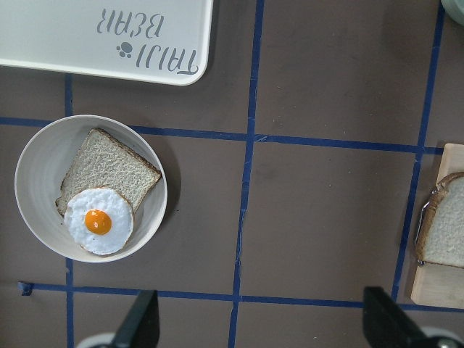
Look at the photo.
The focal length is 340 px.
In the left-right direction, the fried egg is displaced from the claw by 19 centimeters to the left.
The side offset from the fingertips to the cutting board located at column 438, row 284 works out to 28 centimeters to the right.
I need to move sideways to line up with the bread located at column 440, row 241, and the move is 27 centimeters to the right.
